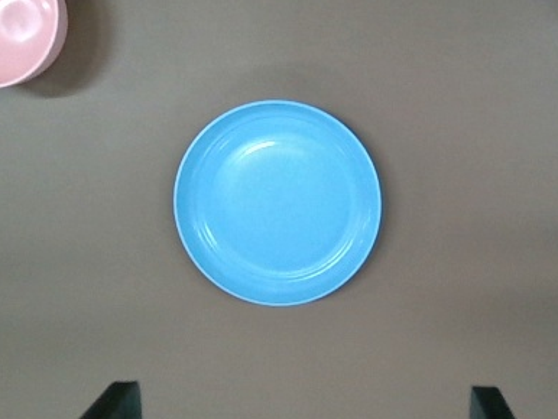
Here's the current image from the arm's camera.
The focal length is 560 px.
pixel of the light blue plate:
column 278, row 204
